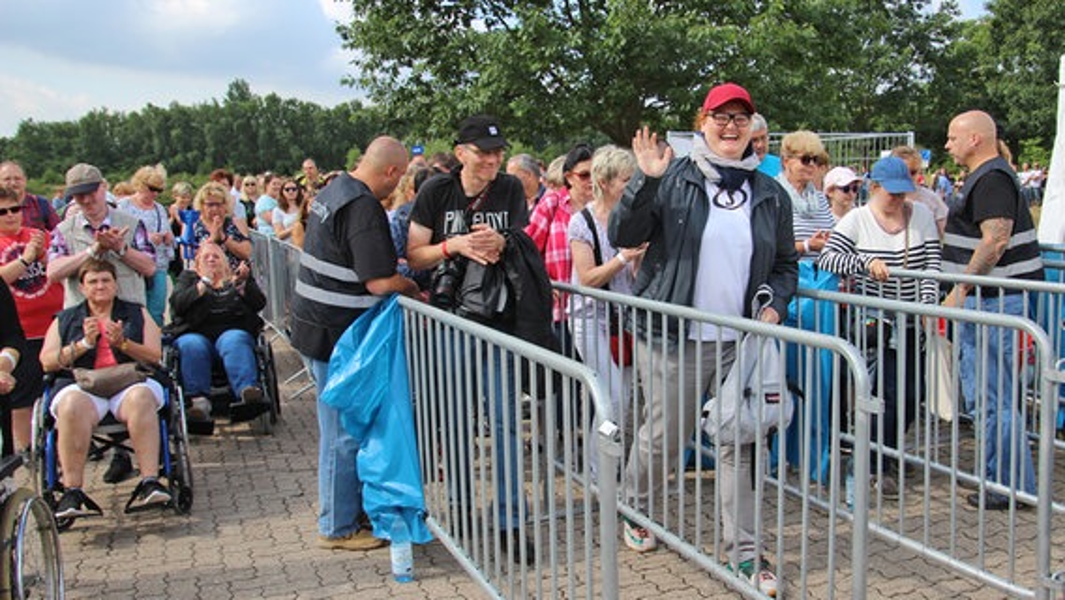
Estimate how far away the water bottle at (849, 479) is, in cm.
475.8
